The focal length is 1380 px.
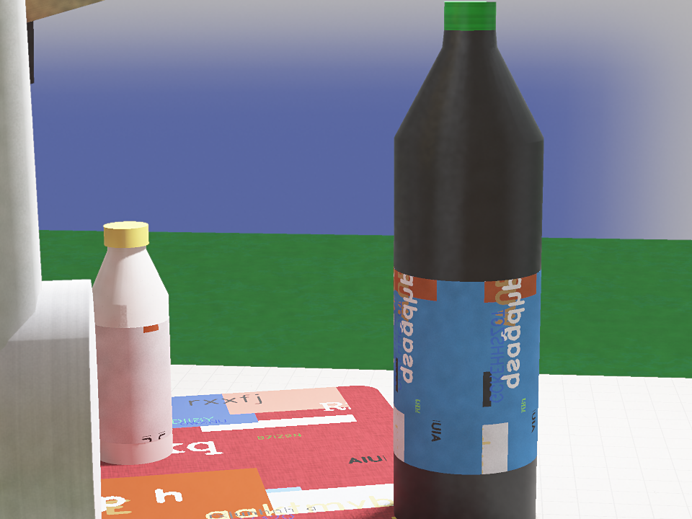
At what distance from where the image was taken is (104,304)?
0.929 m

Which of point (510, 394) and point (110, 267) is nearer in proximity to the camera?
point (510, 394)

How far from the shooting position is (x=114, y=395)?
3.080 feet

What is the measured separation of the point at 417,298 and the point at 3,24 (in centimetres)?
40.3

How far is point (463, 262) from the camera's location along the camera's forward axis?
784mm

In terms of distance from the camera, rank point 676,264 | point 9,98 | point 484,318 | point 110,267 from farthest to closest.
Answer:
point 676,264
point 110,267
point 484,318
point 9,98

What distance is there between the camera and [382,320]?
156.91 inches

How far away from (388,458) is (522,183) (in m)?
0.259

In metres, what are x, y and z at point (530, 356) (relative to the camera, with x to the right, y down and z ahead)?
(0.109, 0.057, 0.813)

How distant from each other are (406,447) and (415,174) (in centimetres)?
16.5

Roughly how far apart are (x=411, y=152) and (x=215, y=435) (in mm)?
319

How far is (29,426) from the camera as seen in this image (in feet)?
1.504

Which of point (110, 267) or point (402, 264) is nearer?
point (402, 264)

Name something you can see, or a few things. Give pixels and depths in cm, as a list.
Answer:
- bottle (132,350): 93.2 cm

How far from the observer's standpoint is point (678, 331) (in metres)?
3.841

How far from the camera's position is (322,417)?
41.32 inches

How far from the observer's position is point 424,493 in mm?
820

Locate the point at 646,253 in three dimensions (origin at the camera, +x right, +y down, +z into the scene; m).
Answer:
(1.080, -0.022, 4.976)
